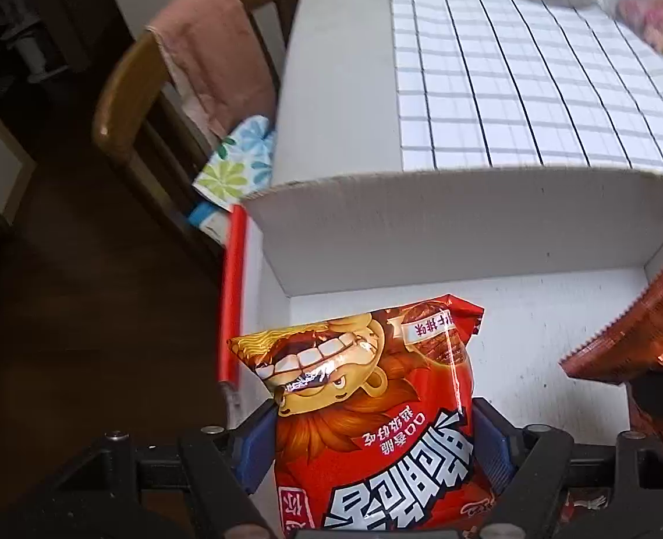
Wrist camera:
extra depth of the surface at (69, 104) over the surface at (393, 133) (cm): 152
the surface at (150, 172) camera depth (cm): 53
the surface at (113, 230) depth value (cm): 135
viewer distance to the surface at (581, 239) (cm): 24
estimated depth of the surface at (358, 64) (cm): 43
